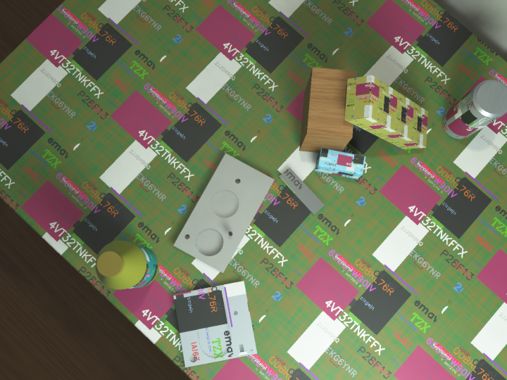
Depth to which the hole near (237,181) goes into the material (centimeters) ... 1 centimetre
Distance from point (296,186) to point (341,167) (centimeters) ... 8 centimetres
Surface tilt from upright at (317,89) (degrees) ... 90 deg
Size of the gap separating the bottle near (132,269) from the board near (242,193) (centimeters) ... 3 centimetres
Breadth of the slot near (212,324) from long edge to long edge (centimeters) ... 5 centimetres
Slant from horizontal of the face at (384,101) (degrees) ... 49 deg
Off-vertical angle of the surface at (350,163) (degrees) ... 90 deg
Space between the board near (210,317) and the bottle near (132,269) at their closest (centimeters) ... 4 centimetres
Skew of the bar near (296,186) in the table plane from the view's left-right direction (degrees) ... 48 deg
